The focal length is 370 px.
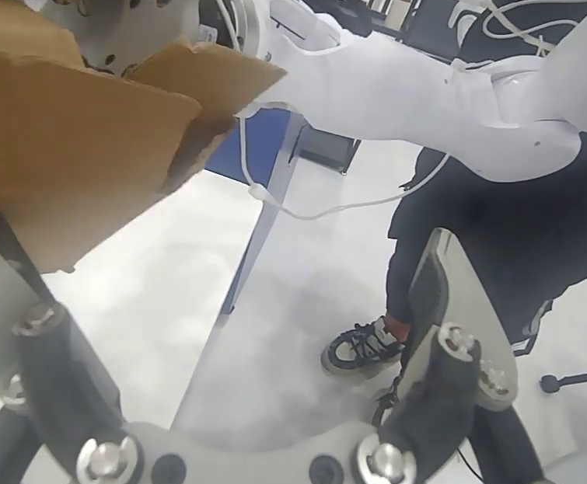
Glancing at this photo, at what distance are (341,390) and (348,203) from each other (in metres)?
0.968

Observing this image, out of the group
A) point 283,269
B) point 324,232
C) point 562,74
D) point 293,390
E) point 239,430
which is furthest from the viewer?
point 324,232

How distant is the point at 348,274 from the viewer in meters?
1.544

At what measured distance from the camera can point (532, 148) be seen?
0.380 m

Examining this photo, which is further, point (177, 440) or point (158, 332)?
point (158, 332)

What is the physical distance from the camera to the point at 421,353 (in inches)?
3.39

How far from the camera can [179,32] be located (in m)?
0.163

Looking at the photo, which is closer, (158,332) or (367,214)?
(158,332)

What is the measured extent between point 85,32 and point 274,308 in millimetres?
1239

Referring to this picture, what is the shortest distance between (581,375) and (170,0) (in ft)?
5.765

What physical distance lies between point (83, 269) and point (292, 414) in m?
0.837

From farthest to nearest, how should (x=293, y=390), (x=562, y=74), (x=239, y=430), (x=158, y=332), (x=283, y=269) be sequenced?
(x=283, y=269)
(x=293, y=390)
(x=239, y=430)
(x=158, y=332)
(x=562, y=74)

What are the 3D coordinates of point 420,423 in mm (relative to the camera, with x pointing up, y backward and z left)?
(-32, -71, -23)

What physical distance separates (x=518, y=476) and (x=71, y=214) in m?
0.140

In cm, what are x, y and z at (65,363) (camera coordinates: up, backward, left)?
(-2.4, -6.9, 4.5)

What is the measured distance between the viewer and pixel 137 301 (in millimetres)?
425

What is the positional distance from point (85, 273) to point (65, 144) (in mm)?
384

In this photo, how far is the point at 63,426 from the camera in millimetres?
63

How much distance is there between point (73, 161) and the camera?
4.13 inches

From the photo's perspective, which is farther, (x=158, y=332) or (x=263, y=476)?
(x=158, y=332)

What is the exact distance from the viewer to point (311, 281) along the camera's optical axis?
4.797ft

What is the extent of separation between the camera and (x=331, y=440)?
66mm

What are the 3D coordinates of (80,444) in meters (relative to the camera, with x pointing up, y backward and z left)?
(-0.036, -0.062, 0.037)
